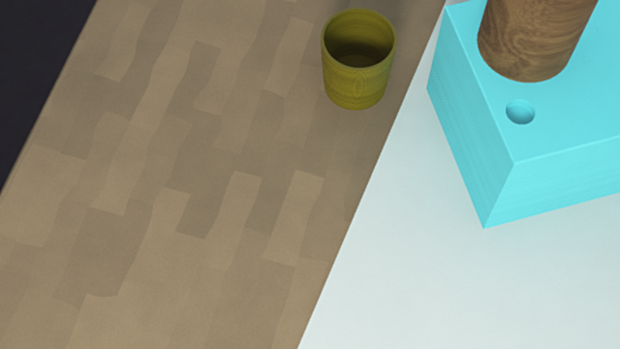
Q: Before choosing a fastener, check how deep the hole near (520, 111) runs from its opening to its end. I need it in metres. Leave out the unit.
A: 0.005
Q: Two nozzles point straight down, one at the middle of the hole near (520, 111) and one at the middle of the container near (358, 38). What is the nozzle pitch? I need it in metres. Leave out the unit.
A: 0.082
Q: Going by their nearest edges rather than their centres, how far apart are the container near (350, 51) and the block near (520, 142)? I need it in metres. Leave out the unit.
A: 0.018
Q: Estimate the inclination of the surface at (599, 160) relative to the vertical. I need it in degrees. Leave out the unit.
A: 0
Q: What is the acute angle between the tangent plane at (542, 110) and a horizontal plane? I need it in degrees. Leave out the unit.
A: 0
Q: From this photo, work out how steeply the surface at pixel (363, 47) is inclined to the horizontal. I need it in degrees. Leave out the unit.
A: 86
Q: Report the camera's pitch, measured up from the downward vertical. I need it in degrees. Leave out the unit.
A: 26
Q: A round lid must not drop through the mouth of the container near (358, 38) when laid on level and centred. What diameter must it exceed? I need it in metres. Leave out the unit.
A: 0.032
